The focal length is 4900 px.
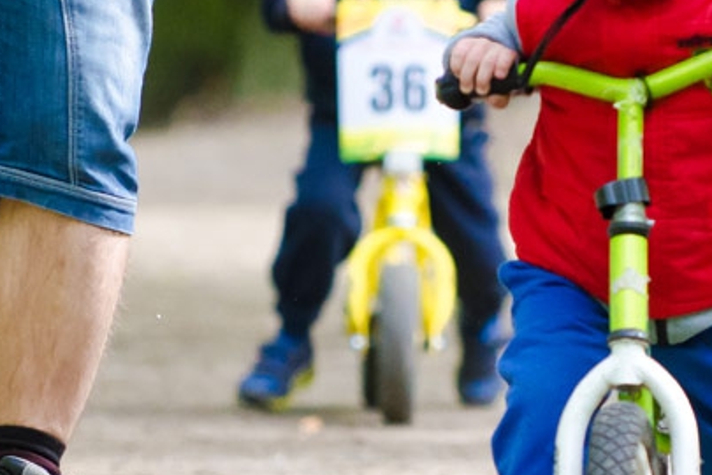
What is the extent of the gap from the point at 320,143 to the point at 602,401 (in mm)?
6081

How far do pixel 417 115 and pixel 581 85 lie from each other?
523 cm

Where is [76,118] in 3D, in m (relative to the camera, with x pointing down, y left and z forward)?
(-0.19, 0.44, 7.66)

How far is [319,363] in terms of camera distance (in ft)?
51.4

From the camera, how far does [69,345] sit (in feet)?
25.7

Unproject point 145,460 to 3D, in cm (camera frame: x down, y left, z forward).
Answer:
(54, 52, 1203)

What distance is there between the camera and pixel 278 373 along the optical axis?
1352 centimetres

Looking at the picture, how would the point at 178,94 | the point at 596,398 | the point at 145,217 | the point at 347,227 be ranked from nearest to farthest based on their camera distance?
the point at 596,398 < the point at 347,227 < the point at 145,217 < the point at 178,94

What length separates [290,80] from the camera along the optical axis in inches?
961

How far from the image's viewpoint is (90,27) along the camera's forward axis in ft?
25.3

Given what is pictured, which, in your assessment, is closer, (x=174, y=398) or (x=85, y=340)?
(x=85, y=340)

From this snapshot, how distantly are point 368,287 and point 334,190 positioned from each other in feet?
1.21

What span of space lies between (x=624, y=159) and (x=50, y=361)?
1016mm

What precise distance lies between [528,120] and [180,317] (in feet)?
18.1

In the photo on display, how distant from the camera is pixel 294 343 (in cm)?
1356

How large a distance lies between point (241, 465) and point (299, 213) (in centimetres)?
141

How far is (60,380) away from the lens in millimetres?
7860

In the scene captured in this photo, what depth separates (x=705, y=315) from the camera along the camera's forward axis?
25.2ft

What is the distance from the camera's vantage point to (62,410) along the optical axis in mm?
7900

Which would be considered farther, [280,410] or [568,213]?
[280,410]

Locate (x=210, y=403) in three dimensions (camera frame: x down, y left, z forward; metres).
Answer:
(0.47, 0.41, 13.94)

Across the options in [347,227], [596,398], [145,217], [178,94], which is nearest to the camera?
[596,398]

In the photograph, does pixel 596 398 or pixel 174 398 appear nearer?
pixel 596 398
